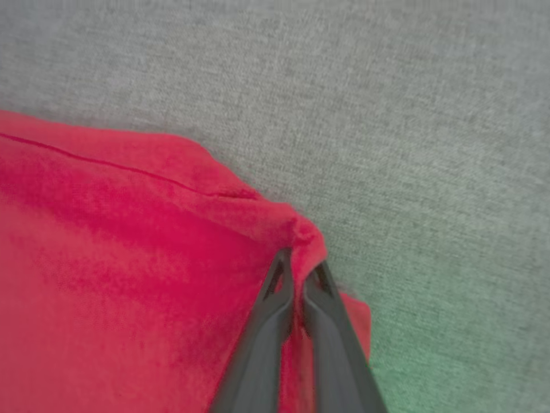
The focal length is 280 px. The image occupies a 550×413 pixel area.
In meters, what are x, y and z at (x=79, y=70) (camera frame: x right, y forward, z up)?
(-0.083, 0.122, 0.058)

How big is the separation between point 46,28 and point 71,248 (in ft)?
0.33

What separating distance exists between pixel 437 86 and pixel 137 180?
0.389 ft

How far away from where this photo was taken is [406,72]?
10.7cm

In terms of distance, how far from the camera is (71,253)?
109 millimetres

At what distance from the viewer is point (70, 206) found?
0.358ft

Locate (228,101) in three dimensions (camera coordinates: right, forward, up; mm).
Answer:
(-18, 113, 42)

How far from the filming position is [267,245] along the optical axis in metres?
0.10

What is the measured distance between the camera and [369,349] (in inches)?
3.92

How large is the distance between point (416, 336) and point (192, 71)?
13.4 centimetres

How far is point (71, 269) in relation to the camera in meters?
0.11

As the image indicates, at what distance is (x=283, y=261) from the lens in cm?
8.6

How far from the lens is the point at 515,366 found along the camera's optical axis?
9.4 cm

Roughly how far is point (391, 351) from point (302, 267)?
0.05 m

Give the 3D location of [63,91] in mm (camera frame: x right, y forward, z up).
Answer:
(-90, 122, 49)

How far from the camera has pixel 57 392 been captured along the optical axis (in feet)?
0.35

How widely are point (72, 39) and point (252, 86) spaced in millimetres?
84

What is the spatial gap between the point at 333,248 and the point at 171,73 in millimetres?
96
